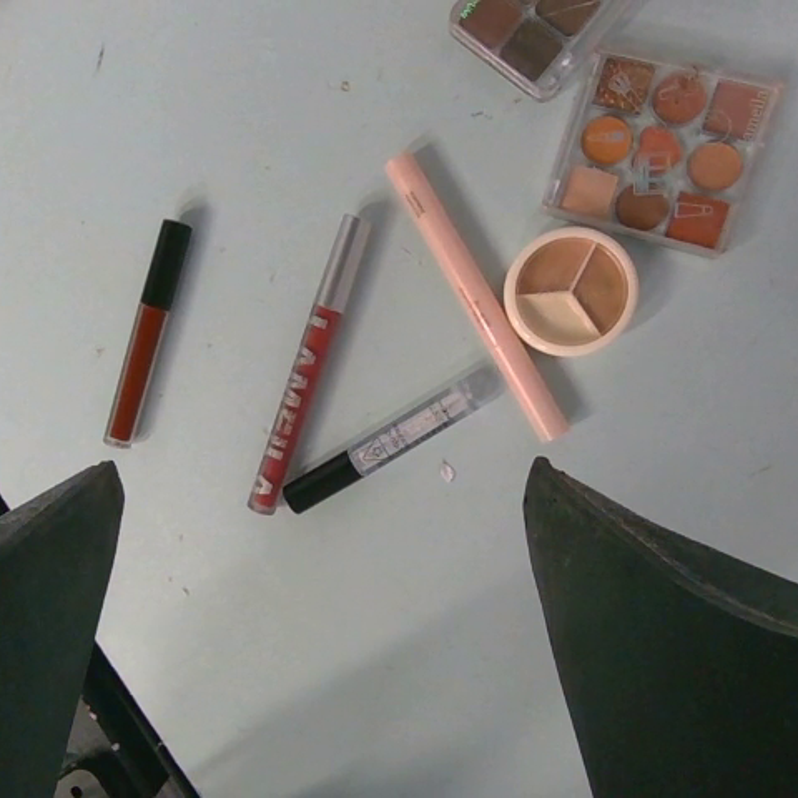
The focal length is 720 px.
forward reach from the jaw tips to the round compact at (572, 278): 128 mm
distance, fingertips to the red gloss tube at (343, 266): 166 mm
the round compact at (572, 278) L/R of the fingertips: right
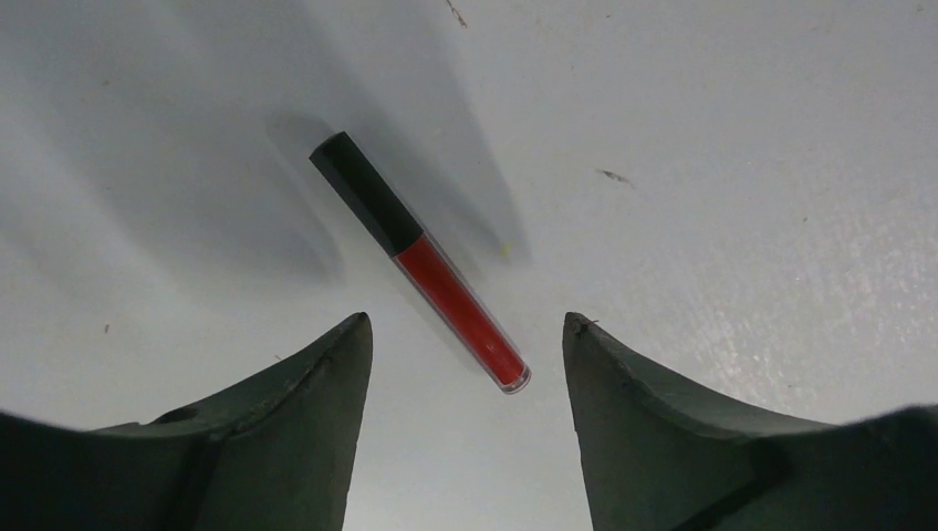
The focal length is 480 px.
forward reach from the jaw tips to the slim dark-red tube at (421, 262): 16 mm
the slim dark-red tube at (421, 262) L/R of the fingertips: left
